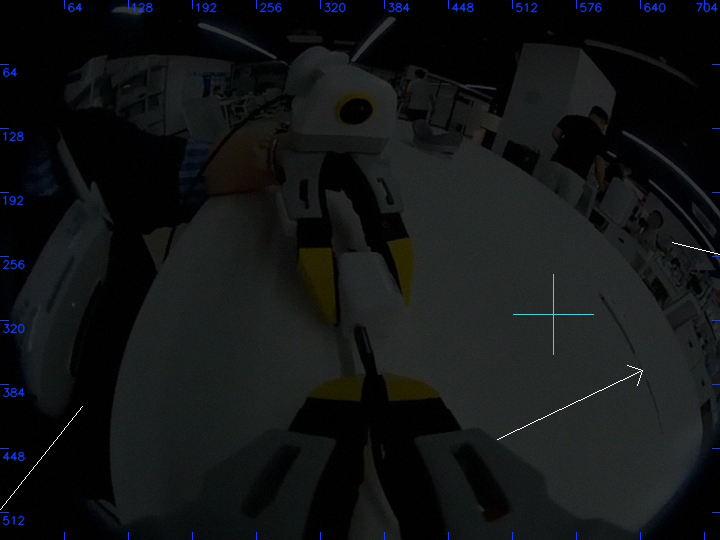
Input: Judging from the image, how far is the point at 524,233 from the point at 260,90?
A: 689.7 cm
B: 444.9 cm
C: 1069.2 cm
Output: A
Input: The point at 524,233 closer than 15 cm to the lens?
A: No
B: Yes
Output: A
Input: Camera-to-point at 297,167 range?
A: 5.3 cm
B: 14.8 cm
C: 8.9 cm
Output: B
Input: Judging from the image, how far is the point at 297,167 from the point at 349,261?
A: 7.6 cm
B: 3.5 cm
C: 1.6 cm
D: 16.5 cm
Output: A
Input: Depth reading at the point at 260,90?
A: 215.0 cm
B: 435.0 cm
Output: B
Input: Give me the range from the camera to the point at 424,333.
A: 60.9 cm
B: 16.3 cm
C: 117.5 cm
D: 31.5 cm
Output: B
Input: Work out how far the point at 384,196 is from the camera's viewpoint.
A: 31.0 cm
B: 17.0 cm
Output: B
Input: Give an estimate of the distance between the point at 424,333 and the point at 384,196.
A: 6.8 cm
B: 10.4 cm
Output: B
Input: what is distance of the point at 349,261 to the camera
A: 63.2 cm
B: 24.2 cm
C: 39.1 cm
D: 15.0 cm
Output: D
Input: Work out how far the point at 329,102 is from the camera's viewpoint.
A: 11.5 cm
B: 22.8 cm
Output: A
